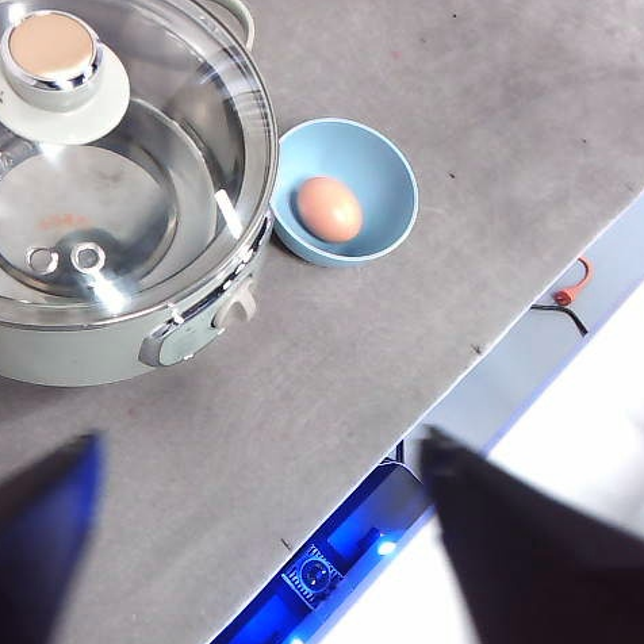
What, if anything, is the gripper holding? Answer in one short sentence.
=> The gripper is holding nothing; its jaws are open and empty.
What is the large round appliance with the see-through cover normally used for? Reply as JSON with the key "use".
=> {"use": "cooking food"}
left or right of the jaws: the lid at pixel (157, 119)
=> left
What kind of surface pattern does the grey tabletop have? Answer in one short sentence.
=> It has a mottled, cloudy grey pattern with a few small dark specks.
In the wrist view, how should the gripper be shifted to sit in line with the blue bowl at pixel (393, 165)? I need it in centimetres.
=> right by 10.2; up by 1.9
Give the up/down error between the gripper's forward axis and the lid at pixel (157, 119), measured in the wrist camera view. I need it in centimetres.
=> up by 5.3
